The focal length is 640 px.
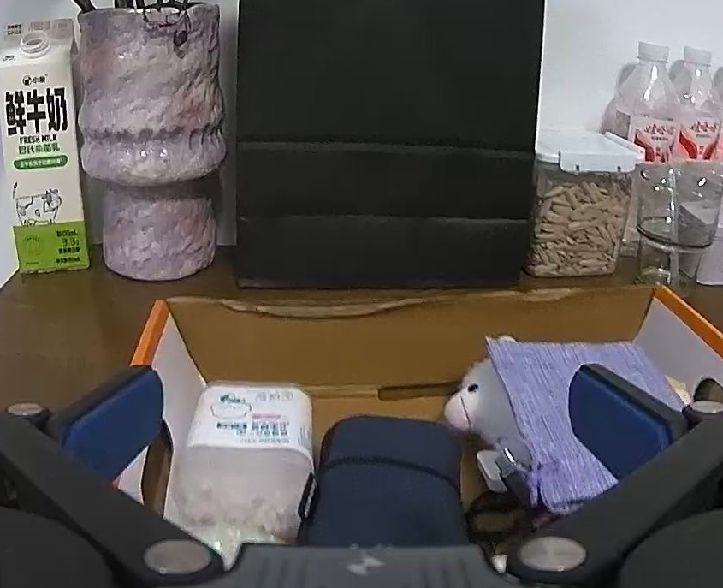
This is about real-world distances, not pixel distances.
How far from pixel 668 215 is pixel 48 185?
1.921 feet

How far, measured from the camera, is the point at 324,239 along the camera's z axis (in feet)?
1.79

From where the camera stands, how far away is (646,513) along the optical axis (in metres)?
0.07

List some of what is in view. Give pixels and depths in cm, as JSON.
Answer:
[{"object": "white tub", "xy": [249, 424], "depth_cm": 31.4}, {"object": "purple cloth bag", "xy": [553, 410], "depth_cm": 29.4}, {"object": "navy pouch", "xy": [386, 475], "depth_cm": 28.4}, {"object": "black paper bag", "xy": [390, 102], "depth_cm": 50.5}, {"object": "milk carton", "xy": [40, 145], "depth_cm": 51.2}, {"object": "grey plush toy", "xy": [478, 396], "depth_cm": 35.3}]

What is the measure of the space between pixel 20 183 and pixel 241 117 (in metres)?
0.22

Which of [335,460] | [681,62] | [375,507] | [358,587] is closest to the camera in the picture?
[358,587]

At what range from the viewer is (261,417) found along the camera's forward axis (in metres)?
0.32

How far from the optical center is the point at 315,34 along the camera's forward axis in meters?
0.48

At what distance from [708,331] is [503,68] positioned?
271 mm

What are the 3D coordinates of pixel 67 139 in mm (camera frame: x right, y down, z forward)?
(-265, -133, 518)

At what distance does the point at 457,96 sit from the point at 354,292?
0.19 m

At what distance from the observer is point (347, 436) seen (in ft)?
1.06

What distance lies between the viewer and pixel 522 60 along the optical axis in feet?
1.60

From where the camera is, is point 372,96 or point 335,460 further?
point 372,96

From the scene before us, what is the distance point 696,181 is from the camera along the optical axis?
0.59m

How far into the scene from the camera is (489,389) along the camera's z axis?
0.35 metres

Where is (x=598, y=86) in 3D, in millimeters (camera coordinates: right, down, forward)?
(253, -215, 619)

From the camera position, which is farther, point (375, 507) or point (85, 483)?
point (375, 507)
